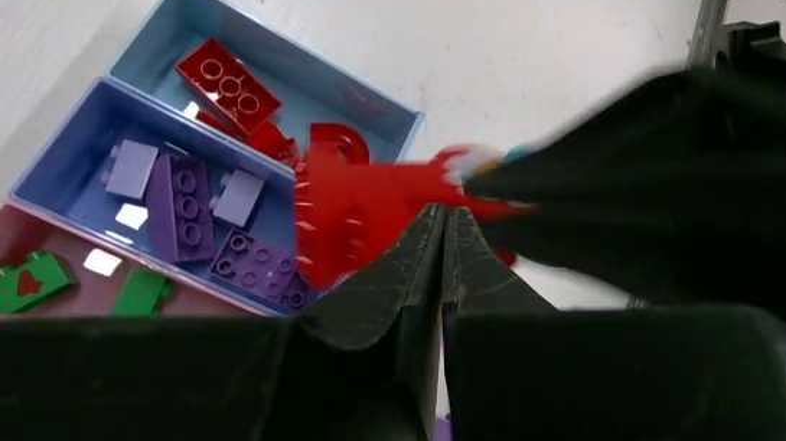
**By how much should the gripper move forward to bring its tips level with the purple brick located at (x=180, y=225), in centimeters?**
Estimated 9.4 cm.

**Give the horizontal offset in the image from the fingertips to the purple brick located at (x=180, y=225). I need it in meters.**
Maybe 0.161 m to the left.

